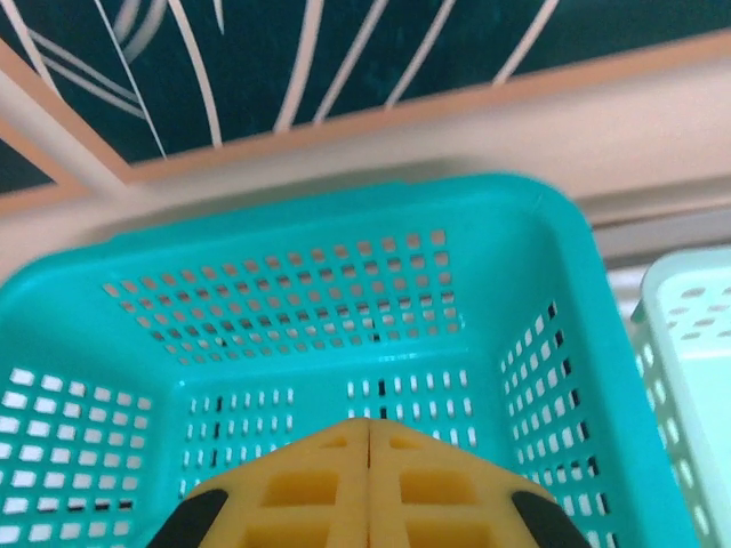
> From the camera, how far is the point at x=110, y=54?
Approximately 6.6 inches
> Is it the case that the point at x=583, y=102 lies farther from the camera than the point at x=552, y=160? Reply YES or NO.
NO
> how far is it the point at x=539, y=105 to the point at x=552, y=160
Approximately 1.5 inches
